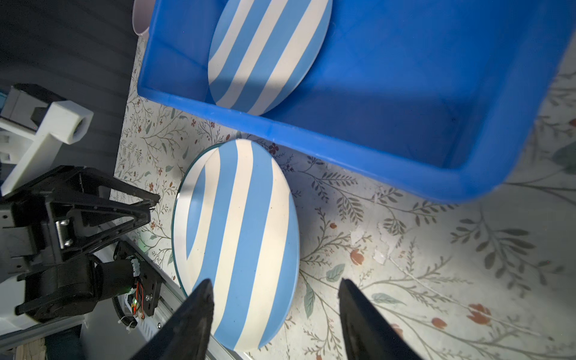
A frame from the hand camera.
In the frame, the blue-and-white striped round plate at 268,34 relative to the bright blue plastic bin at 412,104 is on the left.
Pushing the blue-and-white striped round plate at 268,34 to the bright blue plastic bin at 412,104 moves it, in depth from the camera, closer
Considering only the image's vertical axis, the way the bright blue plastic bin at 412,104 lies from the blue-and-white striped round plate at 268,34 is down.
